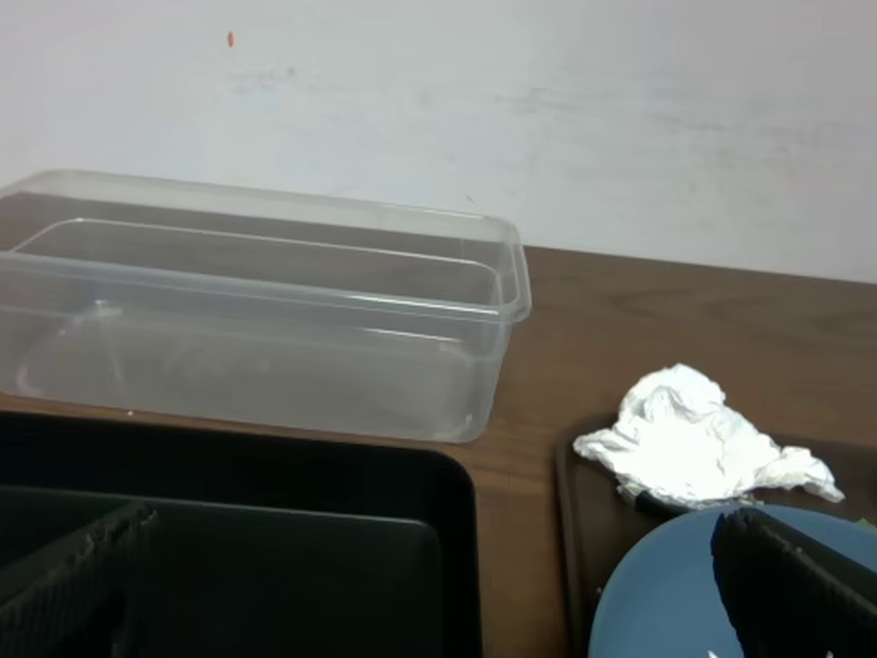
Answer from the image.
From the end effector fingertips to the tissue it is 264 millimeters.
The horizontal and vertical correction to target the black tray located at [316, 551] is 58 millimeters to the left and 143 millimeters down.
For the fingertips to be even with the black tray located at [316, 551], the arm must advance 134 millimeters.
